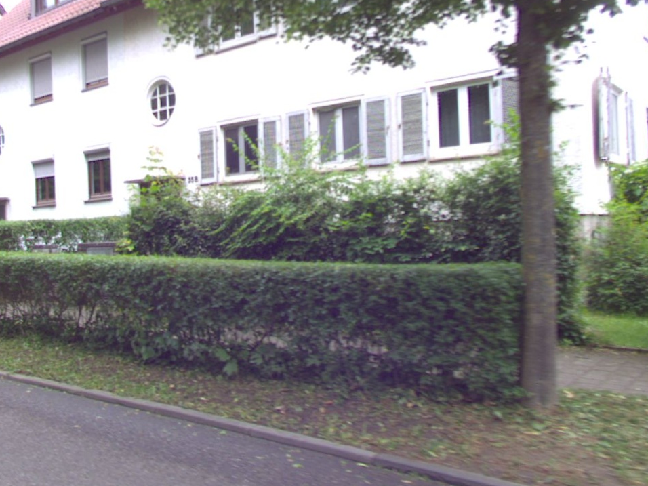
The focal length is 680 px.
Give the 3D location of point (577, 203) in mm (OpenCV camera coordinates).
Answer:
(2808, -436, 8161)

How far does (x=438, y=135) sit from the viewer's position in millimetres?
11876

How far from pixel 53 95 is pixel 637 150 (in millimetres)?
13909

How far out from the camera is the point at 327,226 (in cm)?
937

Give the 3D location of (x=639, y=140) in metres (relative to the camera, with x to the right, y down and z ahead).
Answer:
(5.93, -1.91, 13.96)

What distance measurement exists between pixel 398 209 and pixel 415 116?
3.47 m

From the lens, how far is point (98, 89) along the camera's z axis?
1651cm

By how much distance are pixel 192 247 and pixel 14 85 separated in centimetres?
1133

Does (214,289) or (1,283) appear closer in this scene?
(214,289)

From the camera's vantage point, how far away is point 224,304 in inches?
240

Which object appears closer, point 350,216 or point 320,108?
point 350,216

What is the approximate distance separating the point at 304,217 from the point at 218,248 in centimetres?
208

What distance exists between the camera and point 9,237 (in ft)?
43.8

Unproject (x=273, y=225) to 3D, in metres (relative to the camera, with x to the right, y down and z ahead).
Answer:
(-0.74, -0.24, 9.66)

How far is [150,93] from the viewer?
15617mm

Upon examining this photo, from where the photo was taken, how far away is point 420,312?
523 centimetres

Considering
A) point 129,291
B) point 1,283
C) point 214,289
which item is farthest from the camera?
point 1,283

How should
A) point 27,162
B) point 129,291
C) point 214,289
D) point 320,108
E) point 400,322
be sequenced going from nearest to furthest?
point 400,322
point 214,289
point 129,291
point 320,108
point 27,162

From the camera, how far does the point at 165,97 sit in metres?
15.4

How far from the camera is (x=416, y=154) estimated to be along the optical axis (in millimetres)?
11946

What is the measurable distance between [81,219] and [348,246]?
34.0 feet

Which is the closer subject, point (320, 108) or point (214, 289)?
point (214, 289)

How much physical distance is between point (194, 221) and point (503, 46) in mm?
6681
